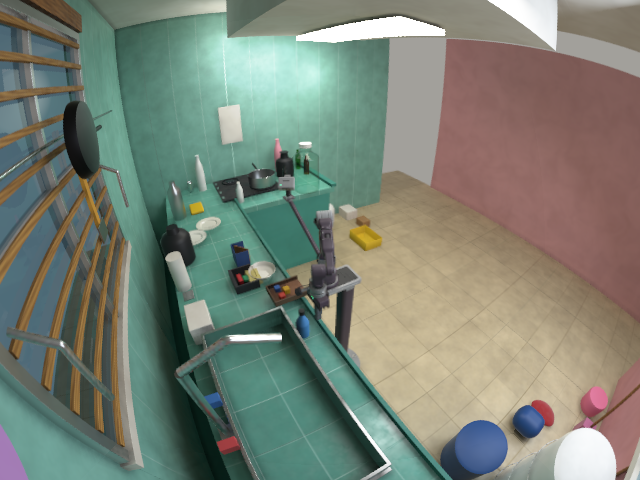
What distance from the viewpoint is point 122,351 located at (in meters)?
0.848

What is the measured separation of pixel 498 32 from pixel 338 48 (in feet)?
7.621

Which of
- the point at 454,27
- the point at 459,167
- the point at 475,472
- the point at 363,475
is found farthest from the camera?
the point at 459,167

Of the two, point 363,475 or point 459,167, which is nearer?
point 363,475

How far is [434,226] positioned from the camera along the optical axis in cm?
394.2

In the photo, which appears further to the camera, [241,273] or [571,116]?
[571,116]

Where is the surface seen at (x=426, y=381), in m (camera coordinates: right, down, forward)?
(0.846, 1.124, 1.975)

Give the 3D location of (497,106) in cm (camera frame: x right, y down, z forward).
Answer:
(264.0, -198.6, 336.6)

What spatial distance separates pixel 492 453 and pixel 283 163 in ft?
10.349

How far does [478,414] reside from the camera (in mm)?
1663

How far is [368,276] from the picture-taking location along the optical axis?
306.7cm

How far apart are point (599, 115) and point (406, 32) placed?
2.909m

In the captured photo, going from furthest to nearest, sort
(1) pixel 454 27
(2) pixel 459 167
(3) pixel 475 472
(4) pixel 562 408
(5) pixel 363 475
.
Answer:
(2) pixel 459 167 → (4) pixel 562 408 → (1) pixel 454 27 → (3) pixel 475 472 → (5) pixel 363 475

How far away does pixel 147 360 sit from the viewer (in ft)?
4.106

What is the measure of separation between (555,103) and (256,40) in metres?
3.773

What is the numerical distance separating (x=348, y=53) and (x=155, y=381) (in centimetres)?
378.6

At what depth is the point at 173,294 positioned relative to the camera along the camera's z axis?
8.824ft

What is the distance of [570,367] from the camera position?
1804 mm

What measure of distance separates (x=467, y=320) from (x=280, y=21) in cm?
295.5

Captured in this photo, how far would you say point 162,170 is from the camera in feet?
8.891

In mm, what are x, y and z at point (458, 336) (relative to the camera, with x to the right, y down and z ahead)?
(1275, 888, 2322)

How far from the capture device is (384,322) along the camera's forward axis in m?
2.521

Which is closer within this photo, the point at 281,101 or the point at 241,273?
the point at 241,273
